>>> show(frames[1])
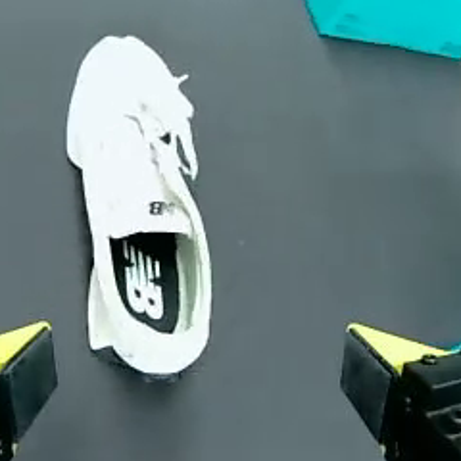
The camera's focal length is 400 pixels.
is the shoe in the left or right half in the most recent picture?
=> Left.
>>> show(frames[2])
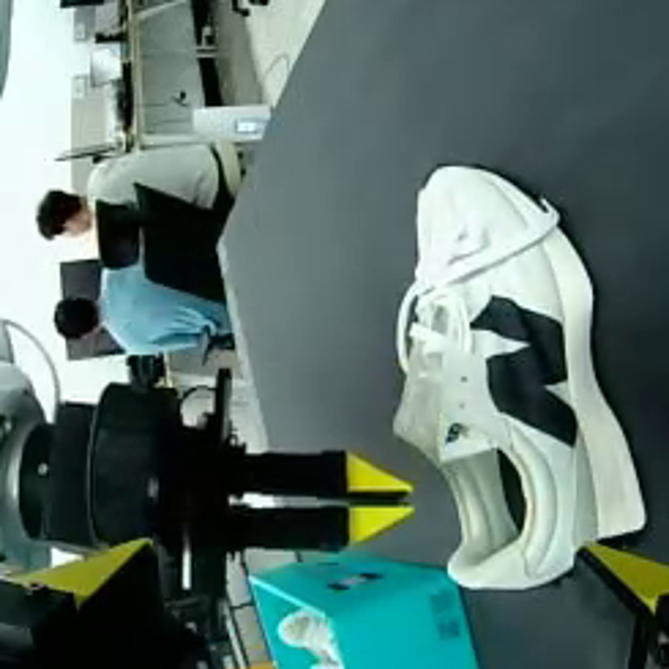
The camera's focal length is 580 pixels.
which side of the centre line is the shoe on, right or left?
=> Right.
